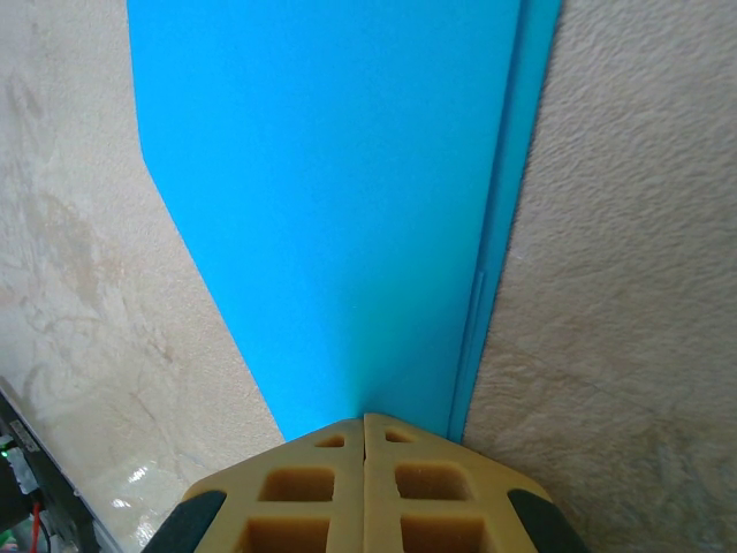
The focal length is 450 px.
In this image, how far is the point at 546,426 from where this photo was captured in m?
0.068

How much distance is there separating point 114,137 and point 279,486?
107 mm

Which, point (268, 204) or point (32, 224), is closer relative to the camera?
point (268, 204)

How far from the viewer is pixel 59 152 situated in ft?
0.505

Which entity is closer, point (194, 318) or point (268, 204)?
point (268, 204)

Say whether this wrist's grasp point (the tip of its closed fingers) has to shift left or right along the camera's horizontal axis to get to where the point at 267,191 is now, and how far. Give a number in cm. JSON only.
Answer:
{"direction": "left", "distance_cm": 2.0}

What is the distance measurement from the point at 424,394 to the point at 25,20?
0.164 meters

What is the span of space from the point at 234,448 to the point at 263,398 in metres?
0.031

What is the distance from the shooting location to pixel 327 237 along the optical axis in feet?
0.277

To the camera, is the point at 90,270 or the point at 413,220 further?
the point at 90,270

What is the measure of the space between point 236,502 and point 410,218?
48mm

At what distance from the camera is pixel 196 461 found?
0.158 meters

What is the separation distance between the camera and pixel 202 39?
9.1 cm

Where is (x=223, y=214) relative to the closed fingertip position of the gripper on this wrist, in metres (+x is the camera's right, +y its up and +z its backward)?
(-0.033, 0.047, -0.010)

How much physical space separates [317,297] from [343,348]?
0.45 inches

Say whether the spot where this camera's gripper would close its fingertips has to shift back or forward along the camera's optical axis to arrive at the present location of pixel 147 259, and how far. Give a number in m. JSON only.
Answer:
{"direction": "forward", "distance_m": 0.041}

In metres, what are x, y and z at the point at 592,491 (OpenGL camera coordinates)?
(0.033, -0.032, -0.066)

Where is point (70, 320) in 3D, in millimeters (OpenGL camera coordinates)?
(-132, -21, -202)

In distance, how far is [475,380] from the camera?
0.074 meters

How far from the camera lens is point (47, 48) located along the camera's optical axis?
0.137 metres

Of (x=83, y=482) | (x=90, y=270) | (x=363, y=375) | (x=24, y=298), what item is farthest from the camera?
(x=83, y=482)

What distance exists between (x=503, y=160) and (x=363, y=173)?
24 mm

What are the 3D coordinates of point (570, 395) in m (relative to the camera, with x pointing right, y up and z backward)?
(0.029, -0.017, -0.064)

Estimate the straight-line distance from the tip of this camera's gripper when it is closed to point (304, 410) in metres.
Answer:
0.019

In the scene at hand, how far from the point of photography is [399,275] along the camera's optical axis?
76 mm

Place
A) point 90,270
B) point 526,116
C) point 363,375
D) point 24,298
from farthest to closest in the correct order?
point 24,298
point 90,270
point 363,375
point 526,116

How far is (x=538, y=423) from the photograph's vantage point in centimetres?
6.9
